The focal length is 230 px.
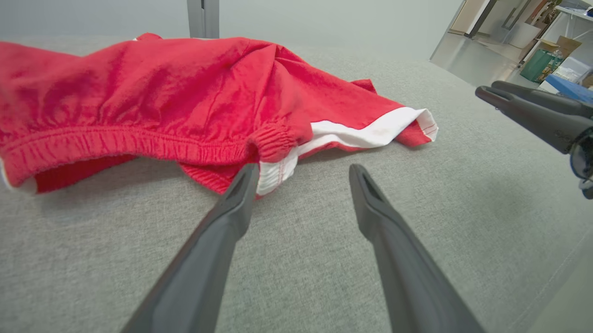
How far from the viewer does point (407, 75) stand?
407 mm

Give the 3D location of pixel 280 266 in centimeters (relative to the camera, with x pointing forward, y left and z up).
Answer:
(13.5, 1.0, -6.5)

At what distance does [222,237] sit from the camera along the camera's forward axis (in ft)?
0.232

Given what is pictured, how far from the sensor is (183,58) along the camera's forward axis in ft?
0.529

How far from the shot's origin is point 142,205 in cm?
13.6

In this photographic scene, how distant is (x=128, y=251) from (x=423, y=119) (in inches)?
10.59

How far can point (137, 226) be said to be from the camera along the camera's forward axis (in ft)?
0.421

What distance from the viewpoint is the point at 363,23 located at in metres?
0.779

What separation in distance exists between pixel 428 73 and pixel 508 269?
1.291ft

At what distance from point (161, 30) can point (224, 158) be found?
1.920ft

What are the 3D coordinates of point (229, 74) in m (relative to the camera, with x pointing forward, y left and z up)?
(0.198, 0.060, 0.075)

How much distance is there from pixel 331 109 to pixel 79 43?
305mm

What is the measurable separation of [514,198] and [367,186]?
0.256 m

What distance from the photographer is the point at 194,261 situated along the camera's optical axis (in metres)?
0.062

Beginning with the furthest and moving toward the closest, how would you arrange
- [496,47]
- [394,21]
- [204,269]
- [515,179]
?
[496,47] → [394,21] → [515,179] → [204,269]

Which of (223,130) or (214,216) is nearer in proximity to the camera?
(214,216)

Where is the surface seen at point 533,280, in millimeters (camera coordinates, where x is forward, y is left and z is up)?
(181, -203, -105)

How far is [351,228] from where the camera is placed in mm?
162

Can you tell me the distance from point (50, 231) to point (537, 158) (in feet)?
1.723

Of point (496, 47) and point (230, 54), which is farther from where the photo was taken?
point (496, 47)

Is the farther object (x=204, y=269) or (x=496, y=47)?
(x=496, y=47)

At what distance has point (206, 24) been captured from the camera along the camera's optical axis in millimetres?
590

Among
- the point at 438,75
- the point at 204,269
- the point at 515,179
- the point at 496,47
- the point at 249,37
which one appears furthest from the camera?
the point at 496,47
